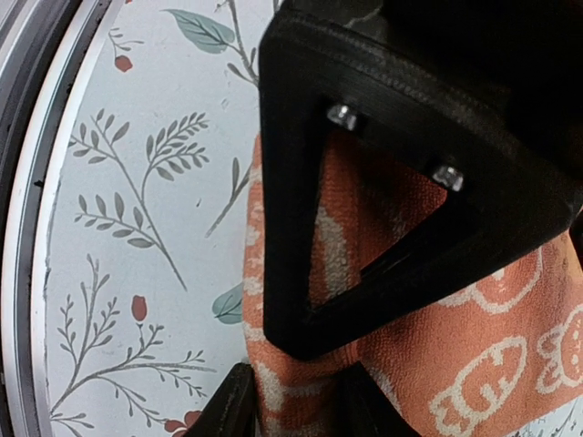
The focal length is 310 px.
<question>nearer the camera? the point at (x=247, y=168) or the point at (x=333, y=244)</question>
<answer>point at (x=333, y=244)</answer>
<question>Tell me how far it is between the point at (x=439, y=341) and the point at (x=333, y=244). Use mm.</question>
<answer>62</answer>
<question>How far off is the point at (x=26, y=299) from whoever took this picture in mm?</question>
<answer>98</answer>
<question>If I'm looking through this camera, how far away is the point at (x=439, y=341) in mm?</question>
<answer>97</answer>
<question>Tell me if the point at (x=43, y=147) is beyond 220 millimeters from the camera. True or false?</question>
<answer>false</answer>
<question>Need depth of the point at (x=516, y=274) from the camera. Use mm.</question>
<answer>108</answer>
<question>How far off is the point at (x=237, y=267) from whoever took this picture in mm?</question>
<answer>98</answer>
